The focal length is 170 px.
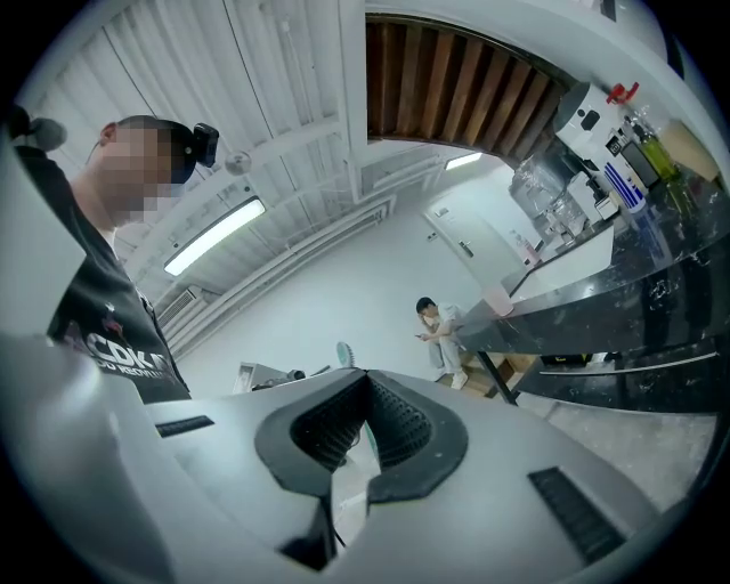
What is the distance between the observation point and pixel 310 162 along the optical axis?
5.203 ft

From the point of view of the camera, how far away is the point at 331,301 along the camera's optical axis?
2349 mm

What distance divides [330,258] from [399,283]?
1.114 metres

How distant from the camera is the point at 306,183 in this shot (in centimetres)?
176.9

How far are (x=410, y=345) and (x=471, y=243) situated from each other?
1950 millimetres

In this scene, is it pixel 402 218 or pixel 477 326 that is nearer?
pixel 477 326

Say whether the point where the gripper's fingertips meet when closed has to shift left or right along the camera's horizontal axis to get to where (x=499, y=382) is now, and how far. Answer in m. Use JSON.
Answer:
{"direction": "right", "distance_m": 0.645}

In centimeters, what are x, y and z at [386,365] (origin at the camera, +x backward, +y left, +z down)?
(-205.1, -23.9, 104.4)

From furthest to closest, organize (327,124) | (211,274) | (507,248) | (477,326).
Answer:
(507,248) → (211,274) → (327,124) → (477,326)

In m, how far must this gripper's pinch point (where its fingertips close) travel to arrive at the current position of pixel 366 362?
2.185

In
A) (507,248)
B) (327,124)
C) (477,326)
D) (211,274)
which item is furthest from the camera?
(507,248)

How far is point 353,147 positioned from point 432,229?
1827 mm

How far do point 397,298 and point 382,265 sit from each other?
0.545 metres

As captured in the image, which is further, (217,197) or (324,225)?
(324,225)

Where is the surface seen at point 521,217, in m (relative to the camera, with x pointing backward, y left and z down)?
(-2.760, -3.255, -1.394)

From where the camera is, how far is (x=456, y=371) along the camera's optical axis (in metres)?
1.464

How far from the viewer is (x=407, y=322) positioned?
7.297 feet

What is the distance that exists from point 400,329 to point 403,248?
1.234 meters

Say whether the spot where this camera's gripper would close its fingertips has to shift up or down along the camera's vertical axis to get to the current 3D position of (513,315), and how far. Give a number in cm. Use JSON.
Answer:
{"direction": "down", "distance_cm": 3.9}

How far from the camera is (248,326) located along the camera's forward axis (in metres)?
2.225

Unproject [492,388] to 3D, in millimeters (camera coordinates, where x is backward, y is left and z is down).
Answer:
(-1074, -1004, 845)

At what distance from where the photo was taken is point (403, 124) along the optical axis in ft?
4.731

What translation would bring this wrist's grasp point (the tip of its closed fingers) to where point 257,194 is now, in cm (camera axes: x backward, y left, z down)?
(-126.5, 104.4, -90.4)

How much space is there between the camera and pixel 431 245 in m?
2.618

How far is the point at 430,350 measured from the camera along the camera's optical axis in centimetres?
196.3

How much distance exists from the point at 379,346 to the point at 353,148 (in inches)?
90.64

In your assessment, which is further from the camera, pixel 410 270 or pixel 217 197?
pixel 410 270
